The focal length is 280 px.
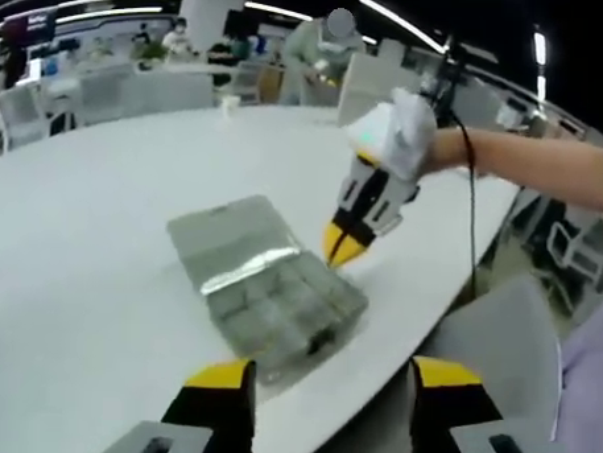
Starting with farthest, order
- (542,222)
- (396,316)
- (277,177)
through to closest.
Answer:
(542,222) > (277,177) > (396,316)

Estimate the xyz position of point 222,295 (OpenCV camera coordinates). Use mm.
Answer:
(-92, 78, 308)

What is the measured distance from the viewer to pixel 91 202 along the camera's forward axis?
1.509ft

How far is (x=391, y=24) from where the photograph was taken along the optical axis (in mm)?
4267

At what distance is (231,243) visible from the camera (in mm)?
371

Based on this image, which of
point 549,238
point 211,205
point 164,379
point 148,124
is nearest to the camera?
point 164,379

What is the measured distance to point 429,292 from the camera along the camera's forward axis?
43.2 cm

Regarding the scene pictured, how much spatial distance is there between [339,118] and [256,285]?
1.08 m

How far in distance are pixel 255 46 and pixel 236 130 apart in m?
3.36

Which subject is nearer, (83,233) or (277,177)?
(83,233)

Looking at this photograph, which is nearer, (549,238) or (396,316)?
(396,316)

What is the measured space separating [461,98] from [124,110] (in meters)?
5.86

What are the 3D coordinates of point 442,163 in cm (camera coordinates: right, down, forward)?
(15.3, -7.1, 27.5)

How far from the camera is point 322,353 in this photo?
0.31 meters

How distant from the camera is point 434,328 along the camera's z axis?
378 millimetres

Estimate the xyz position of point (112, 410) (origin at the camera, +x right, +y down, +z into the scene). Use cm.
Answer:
(-20.2, 18.3, 19.3)

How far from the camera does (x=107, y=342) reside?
255 mm

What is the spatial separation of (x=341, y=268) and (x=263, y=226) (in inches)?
5.60

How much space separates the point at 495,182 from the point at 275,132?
3.609 feet

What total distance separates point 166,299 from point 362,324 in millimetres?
264

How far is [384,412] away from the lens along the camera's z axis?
26.7cm

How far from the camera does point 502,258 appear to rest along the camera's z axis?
2008mm

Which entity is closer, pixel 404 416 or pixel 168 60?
pixel 404 416
